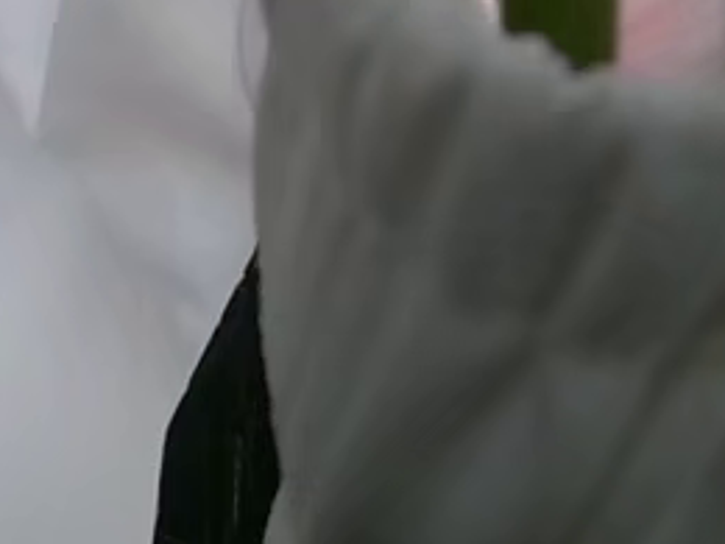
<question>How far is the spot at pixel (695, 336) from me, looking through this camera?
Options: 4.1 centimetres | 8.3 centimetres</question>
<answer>8.3 centimetres</answer>
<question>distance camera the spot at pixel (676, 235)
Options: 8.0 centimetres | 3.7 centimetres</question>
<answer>8.0 centimetres</answer>
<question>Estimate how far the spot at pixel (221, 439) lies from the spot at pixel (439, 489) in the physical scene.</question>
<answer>1.7 centimetres</answer>
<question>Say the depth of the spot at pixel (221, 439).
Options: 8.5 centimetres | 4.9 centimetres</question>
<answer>8.5 centimetres</answer>
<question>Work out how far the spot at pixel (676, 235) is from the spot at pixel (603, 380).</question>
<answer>1.2 centimetres</answer>
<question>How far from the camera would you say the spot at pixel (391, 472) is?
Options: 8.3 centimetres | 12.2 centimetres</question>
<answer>8.3 centimetres</answer>
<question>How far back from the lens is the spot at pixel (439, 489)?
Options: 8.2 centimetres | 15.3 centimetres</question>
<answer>8.2 centimetres</answer>
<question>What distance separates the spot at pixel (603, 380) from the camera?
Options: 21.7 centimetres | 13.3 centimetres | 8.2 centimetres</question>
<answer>8.2 centimetres</answer>
